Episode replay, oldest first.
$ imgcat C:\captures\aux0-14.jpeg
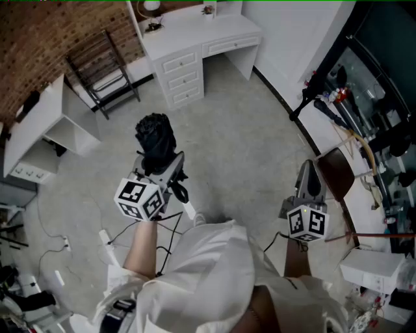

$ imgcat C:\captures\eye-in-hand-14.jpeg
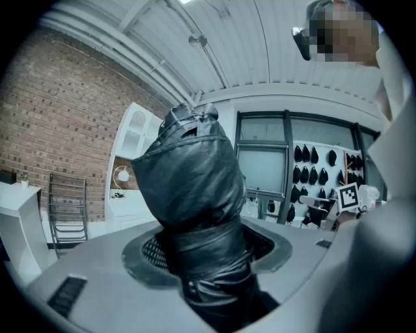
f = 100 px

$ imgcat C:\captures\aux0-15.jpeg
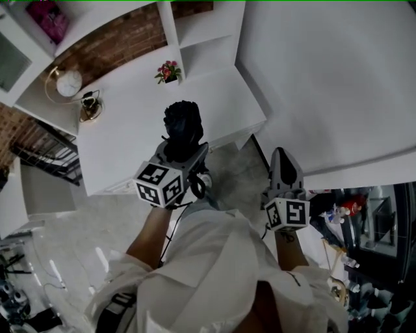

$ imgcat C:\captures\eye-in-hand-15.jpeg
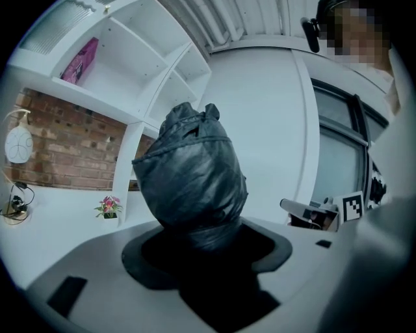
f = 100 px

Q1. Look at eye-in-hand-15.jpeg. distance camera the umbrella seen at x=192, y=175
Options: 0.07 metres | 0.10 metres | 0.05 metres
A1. 0.07 metres

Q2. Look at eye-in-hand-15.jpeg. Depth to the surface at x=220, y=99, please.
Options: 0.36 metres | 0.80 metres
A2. 0.80 metres

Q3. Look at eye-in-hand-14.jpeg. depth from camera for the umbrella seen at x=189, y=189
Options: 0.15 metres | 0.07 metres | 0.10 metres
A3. 0.07 metres

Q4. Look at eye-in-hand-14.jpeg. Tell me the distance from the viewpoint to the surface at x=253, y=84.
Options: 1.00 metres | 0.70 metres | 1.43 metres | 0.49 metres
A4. 1.43 metres

